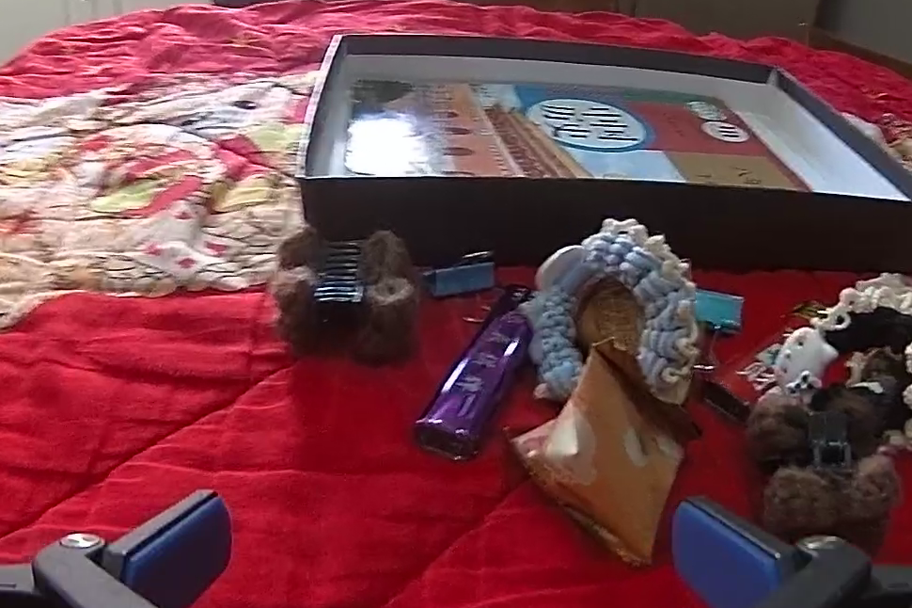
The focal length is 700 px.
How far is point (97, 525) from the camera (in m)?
0.180
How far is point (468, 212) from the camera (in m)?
0.277
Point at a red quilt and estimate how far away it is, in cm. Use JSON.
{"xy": [380, 562], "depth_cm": 18.1}
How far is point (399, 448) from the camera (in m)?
0.214
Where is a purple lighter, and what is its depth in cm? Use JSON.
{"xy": [453, 426], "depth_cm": 21.2}
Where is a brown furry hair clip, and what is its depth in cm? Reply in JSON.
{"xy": [834, 481], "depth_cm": 17.4}
